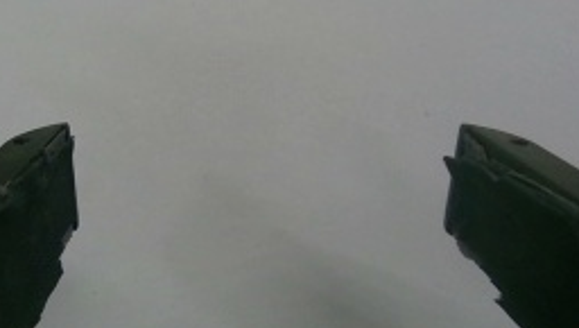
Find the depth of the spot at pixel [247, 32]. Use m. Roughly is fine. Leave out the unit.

0.17

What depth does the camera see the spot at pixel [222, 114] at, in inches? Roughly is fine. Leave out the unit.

6

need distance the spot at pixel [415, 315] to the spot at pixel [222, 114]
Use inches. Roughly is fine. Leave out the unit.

3

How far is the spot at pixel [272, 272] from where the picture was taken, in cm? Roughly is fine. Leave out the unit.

13

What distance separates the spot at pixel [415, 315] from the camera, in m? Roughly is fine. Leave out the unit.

0.13

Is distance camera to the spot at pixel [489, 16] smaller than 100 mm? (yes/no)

No

